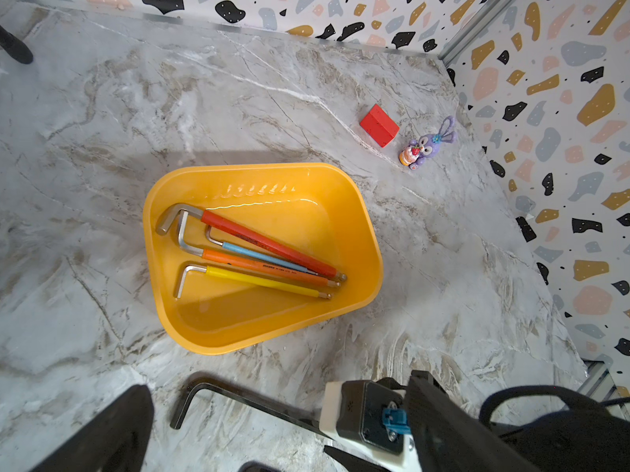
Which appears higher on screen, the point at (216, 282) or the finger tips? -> the point at (216, 282)
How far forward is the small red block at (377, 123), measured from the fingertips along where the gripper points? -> 41.1 cm
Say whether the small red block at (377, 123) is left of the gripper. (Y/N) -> N
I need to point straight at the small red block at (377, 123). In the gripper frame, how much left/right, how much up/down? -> right: 16.1 cm / up: 6.0 cm
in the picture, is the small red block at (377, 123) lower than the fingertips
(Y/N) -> N
